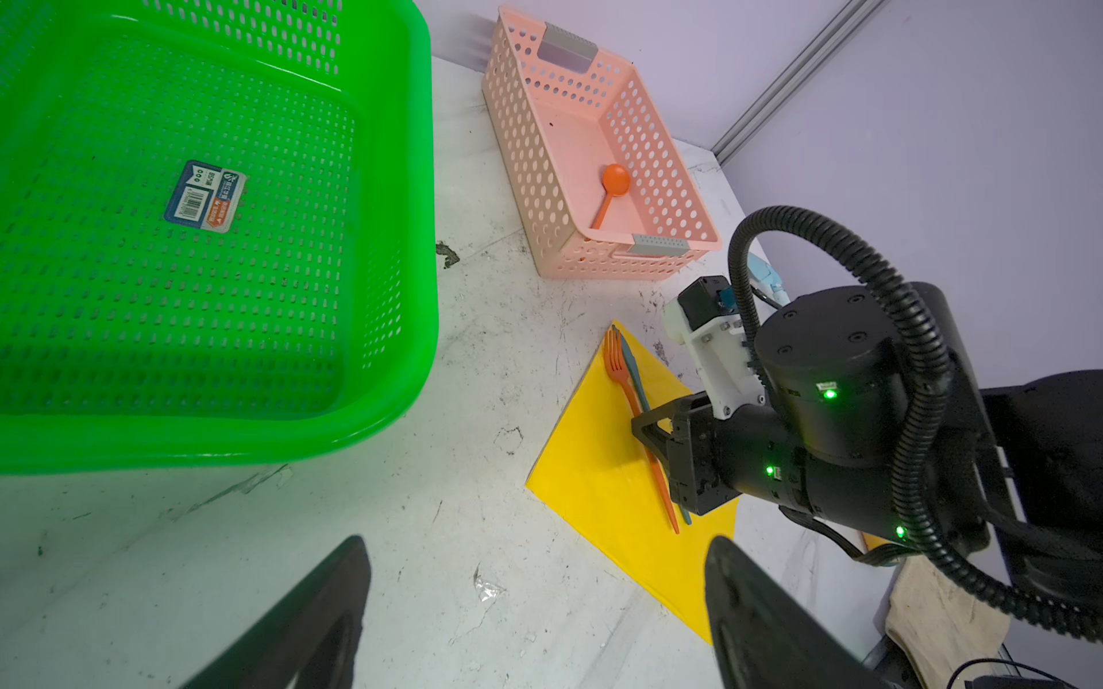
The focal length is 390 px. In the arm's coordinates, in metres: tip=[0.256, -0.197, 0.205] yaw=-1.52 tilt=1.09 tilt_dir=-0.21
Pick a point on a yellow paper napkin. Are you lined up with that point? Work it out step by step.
Yellow paper napkin: pixel (602, 483)
Where the gripper would land if lowered straight down: (399, 588)
Error right in the picture ≈ 0.152 m
Error up in the picture ≈ 0.073 m
Picture right, in the arm's axes = (cos(yaw), sin(yaw)) = (cos(-1.52), sin(-1.52)) = (0.051, -0.999)
Picture up, in the arm's axes = (-sin(yaw), cos(yaw)) = (0.999, 0.051)
Move = error right × picture right + error up × picture up = 0.152 × (0.051, -0.999) + 0.073 × (0.999, 0.051) = (0.081, -0.148) m
Target = tip + move = (0.256, -0.197) + (0.081, -0.148) = (0.337, -0.345) m
Length of the move = √(0.081² + (-0.148)²) = 0.169 m
Lined up (within 0.02 m)? 0.169 ≥ 0.02, so no
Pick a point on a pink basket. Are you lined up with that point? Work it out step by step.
Pink basket: pixel (524, 150)
Where the gripper would land if lowered straight down: (399, 588)
Error right in the picture ≈ 0.046 m
Error up in the picture ≈ 0.358 m
Picture right, in the arm's axes = (cos(yaw), sin(yaw)) = (cos(-1.52), sin(-1.52)) = (0.051, -0.999)
Picture up, in the arm's axes = (-sin(yaw), cos(yaw)) = (0.999, 0.051)
Move = error right × picture right + error up × picture up = 0.046 × (0.051, -0.999) + 0.358 × (0.999, 0.051) = (0.360, -0.028) m
Target = tip + move = (0.256, -0.197) + (0.360, -0.028) = (0.616, -0.225) m
Length of the move = √(0.360² + (-0.028)²) = 0.361 m
Lined up (within 0.02 m)? 0.361 ≥ 0.02, so no
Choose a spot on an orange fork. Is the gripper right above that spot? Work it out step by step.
Orange fork: pixel (627, 382)
Where the gripper would land if lowered straight down: (399, 588)
Error right in the picture ≈ 0.186 m
Error up in the picture ≈ 0.165 m
Picture right, in the arm's axes = (cos(yaw), sin(yaw)) = (cos(-1.52), sin(-1.52)) = (0.051, -0.999)
Picture up, in the arm's axes = (-sin(yaw), cos(yaw)) = (0.999, 0.051)
Move = error right × picture right + error up × picture up = 0.186 × (0.051, -0.999) + 0.165 × (0.999, 0.051) = (0.174, -0.177) m
Target = tip + move = (0.256, -0.197) + (0.174, -0.177) = (0.430, -0.374) m
Length of the move = √(0.174² + (-0.177)²) = 0.248 m
Lined up (within 0.02 m)? 0.248 ≥ 0.02, so no
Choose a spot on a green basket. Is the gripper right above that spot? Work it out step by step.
Green basket: pixel (411, 239)
Where the gripper would land if lowered straight down: (399, 588)
Error right in the picture ≈ -0.041 m (measured in the arm's xy plane; from this camera angle, the point appears right of the landing spot)
Error up in the picture ≈ 0.163 m
Picture right, in the arm's axes = (cos(yaw), sin(yaw)) = (cos(-1.52), sin(-1.52)) = (0.051, -0.999)
Picture up, in the arm's axes = (-sin(yaw), cos(yaw)) = (0.999, 0.051)
Move = error right × picture right + error up × picture up = -0.041 × (0.051, -0.999) + 0.163 × (0.999, 0.051) = (0.161, 0.049) m
Target = tip + move = (0.256, -0.197) + (0.161, 0.049) = (0.417, -0.148) m
Length of the move = √(0.161² + 0.049²) = 0.168 m
Lined up (within 0.02 m)? 0.168 ≥ 0.02, so no
